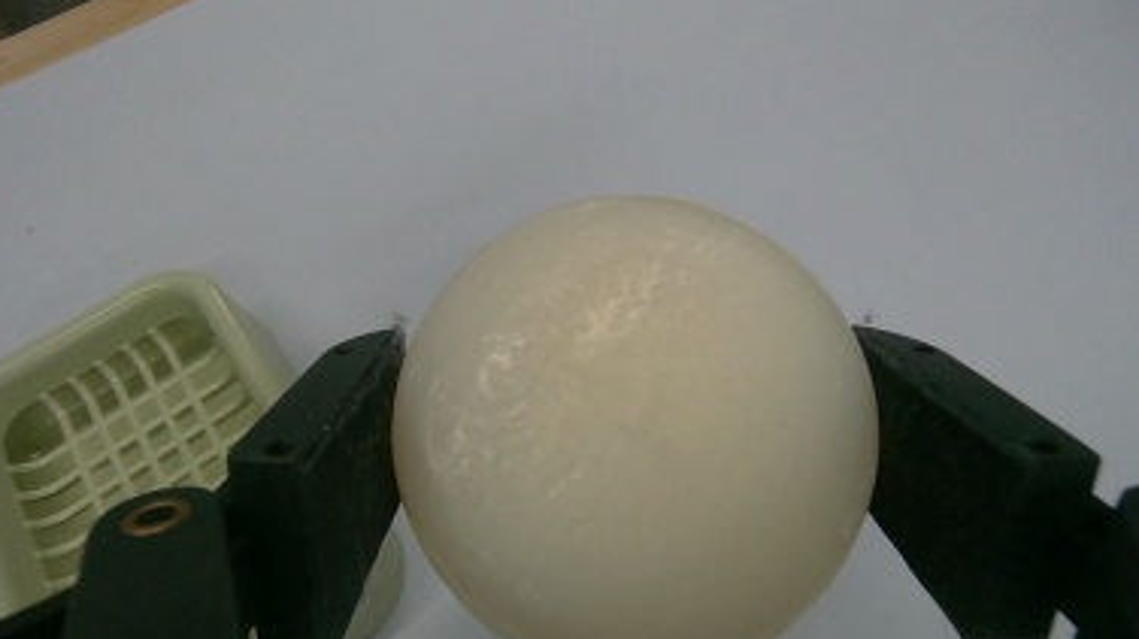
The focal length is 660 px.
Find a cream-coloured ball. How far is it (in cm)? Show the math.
Position in the image: (634, 428)
Edge pixels: (395, 436), (876, 436)
Span in the image = 876 - 395 = 481 px
True span ≈ 6.0 cm
Distance = focal length * true span / span in the image = 660 * 6.0 / 481 = 8.2 cm
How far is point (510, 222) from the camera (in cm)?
23.9
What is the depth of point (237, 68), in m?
0.28
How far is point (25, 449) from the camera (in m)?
0.19
